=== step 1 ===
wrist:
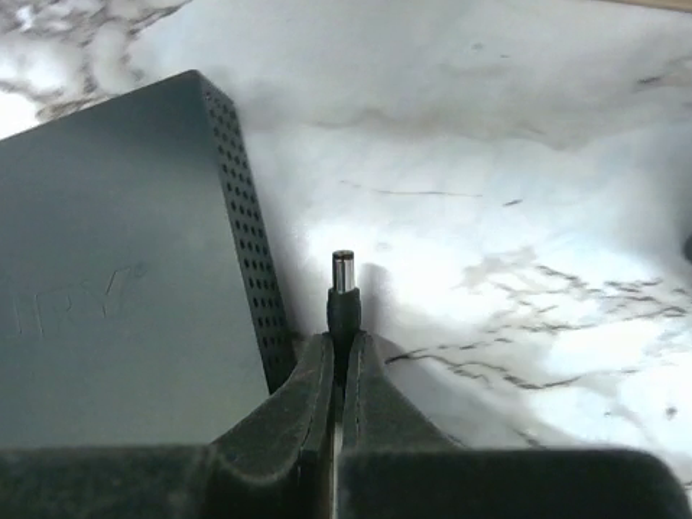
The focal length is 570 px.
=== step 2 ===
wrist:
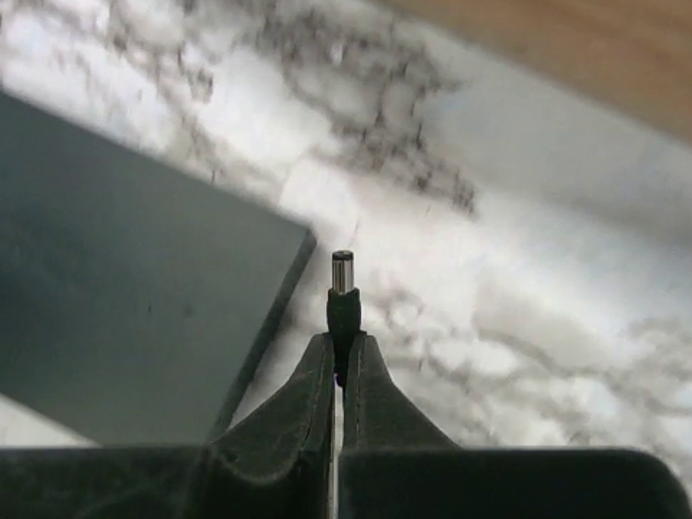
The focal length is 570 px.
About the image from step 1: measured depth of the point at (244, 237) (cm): 14
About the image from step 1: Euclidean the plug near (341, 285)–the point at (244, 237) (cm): 3
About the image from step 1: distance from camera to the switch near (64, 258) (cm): 14
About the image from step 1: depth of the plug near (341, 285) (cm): 14
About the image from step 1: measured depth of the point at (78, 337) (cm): 14
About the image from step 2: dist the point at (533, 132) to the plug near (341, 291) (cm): 13
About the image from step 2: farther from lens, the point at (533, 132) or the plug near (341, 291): point at (533, 132)
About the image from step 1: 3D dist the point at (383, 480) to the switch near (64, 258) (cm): 13
